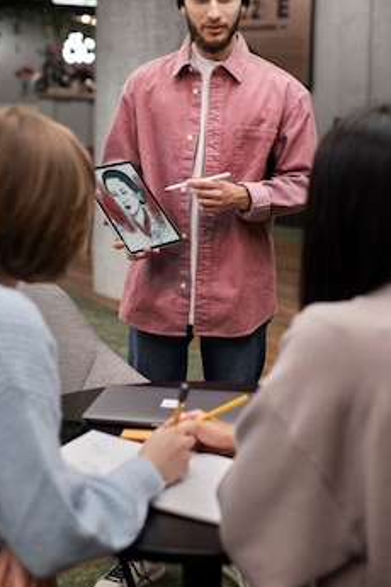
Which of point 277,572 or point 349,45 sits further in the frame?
point 349,45

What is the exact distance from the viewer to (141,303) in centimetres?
294

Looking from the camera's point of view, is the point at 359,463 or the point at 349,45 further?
the point at 349,45

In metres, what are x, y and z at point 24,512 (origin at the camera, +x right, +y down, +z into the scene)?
(-0.23, 0.29, 1.44)

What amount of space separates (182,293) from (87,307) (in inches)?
163

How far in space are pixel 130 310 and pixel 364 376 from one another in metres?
1.61

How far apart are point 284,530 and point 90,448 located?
0.57 m

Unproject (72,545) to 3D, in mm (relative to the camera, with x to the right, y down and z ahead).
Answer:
(-169, 343, 1478)

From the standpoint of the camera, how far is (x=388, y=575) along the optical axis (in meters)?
1.43

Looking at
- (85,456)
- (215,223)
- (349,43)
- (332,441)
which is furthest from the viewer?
(349,43)

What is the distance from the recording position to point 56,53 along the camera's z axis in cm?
1766

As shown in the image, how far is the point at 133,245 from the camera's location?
9.06 feet

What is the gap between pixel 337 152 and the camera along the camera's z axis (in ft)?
4.93

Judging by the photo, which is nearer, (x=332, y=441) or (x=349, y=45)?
(x=332, y=441)

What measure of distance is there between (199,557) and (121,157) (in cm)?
161

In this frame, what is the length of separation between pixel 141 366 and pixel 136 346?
2.3 inches

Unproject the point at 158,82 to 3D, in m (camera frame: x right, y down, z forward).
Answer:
(-0.10, -0.59, 2.92)

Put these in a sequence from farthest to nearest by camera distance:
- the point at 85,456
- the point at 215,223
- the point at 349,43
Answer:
the point at 349,43, the point at 215,223, the point at 85,456

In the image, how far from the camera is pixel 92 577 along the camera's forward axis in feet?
10.7

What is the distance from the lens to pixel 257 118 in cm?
287

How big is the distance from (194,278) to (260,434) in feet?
4.80

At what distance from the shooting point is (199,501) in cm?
174

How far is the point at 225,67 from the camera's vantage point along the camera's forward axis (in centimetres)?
287
